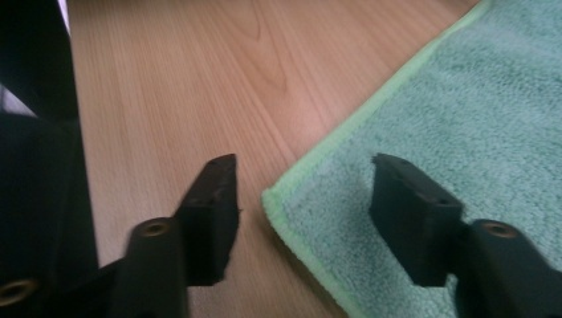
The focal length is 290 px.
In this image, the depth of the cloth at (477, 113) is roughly 13.1 centimetres.
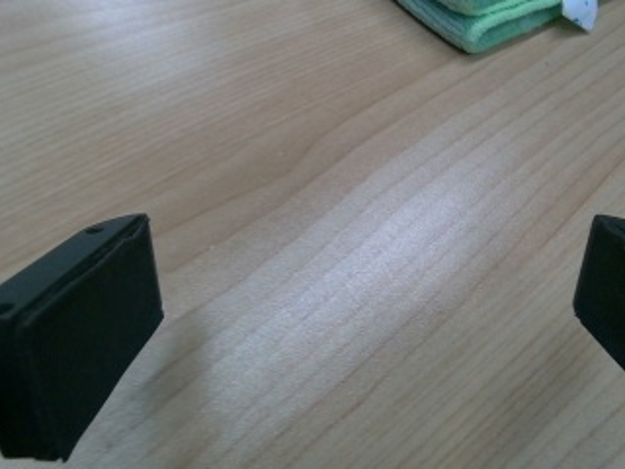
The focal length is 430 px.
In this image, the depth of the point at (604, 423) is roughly 10.2 centimetres.
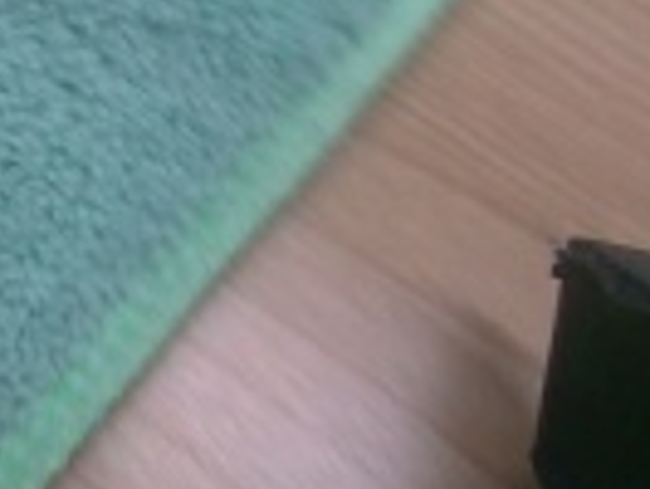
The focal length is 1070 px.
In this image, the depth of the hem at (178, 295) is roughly 11.1 centimetres.
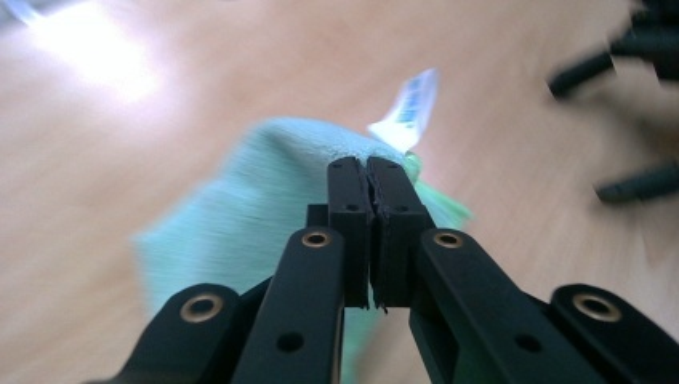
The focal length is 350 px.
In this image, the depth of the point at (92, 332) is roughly 17.6 centimetres.
